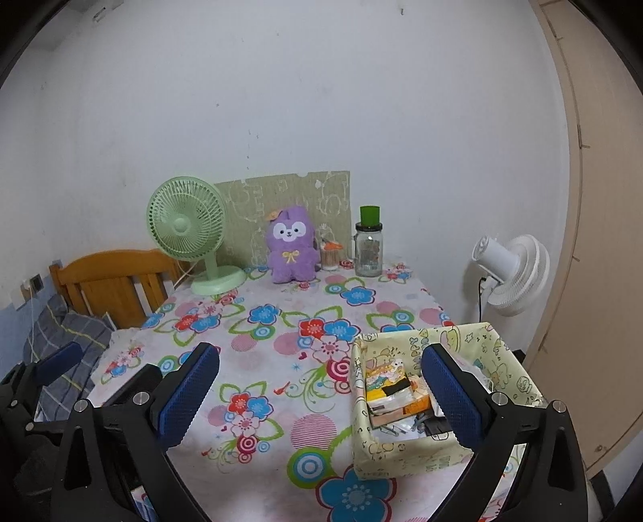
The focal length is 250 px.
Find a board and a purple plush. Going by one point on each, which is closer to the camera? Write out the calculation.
Board: at (245, 204), depth ≈ 72.5 cm
Purple plush: at (288, 250), depth ≈ 65.4 cm
Comparison: 65.4 < 72.5
Closer to the camera: purple plush
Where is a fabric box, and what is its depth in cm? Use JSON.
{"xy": [518, 369], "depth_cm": 19.9}
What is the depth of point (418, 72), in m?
0.547
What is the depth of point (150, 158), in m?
0.629
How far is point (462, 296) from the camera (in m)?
0.876
